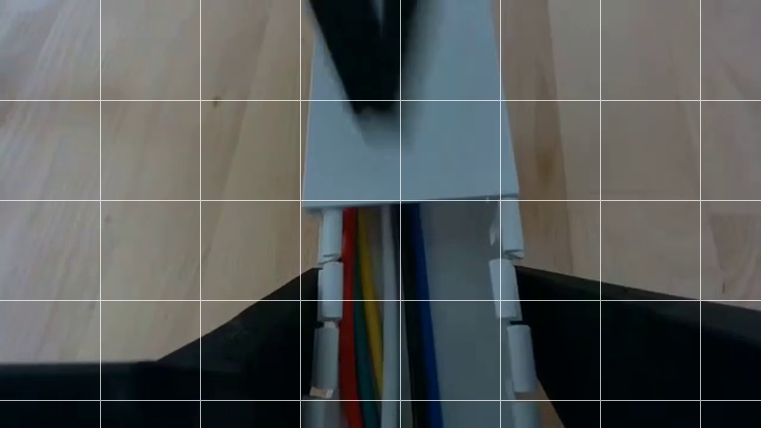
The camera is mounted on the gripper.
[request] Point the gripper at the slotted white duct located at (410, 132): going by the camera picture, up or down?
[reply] The gripper should go up.
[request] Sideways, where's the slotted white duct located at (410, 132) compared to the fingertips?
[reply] I'd say 0.3 cm left.
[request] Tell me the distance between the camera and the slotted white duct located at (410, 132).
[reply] The depth is 9.6 cm.
